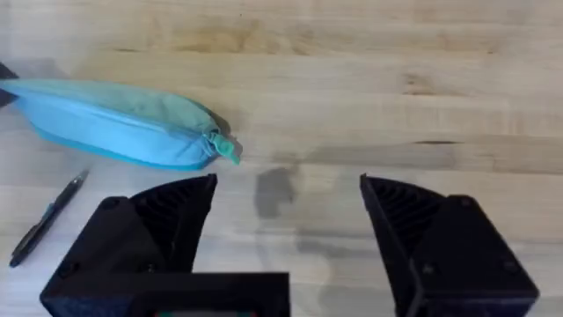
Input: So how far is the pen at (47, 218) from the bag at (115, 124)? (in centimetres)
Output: 18.3
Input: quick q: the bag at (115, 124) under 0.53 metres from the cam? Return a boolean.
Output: True
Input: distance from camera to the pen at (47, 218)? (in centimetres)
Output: 39.7
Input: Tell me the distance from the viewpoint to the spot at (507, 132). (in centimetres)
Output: 39.1
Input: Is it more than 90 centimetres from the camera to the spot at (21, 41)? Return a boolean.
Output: False
